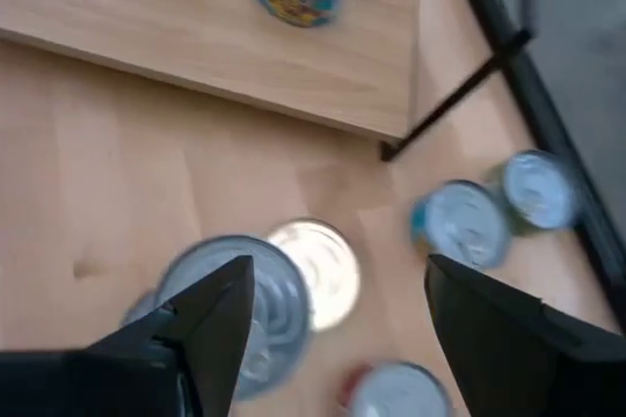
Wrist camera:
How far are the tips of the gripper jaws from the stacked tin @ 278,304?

10.8 cm

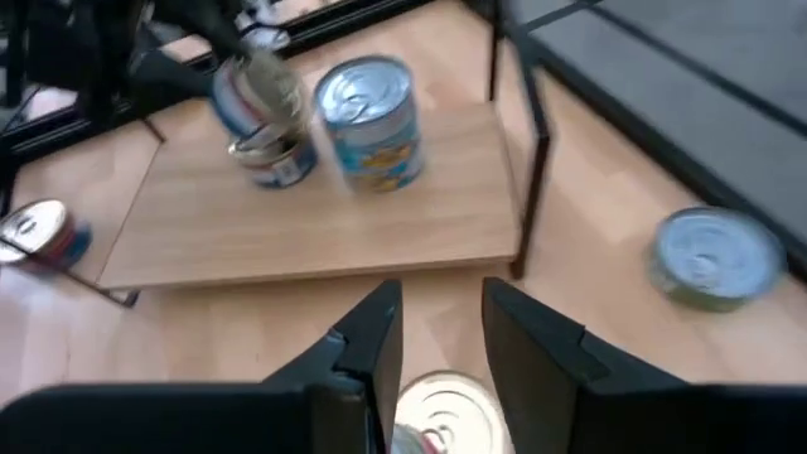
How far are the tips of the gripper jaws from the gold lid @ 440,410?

21.3 cm

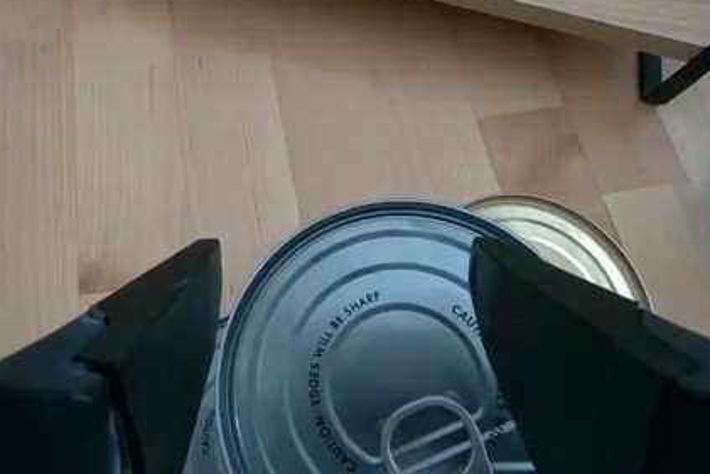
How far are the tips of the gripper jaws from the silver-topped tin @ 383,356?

3.4 cm

